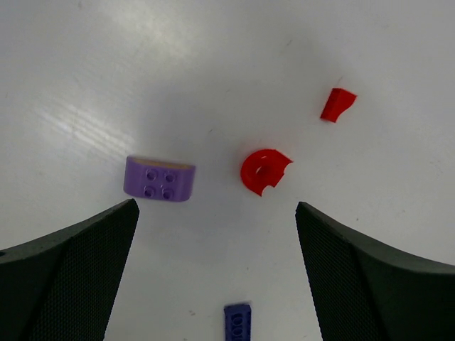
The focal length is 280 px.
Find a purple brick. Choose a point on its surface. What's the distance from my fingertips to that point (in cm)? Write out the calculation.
Where the fingertips would meet: pixel (215, 205), depth ≈ 14.9 cm
Purple brick: pixel (151, 179), depth ≈ 24.0 cm
Forward = object depth − fingertip depth = 24.0 − 14.9 = 9.1 cm
Right of the fingertips ≈ -5.9 cm
Down from the fingertips ≈ -1.2 cm
Straight-line distance = √(forward² + right² + down²) = √(9.1² + (-5.9)² + (-1.2)²) = 10.9 cm
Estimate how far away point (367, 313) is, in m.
0.074
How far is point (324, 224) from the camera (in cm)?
10.7
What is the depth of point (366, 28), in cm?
25.7
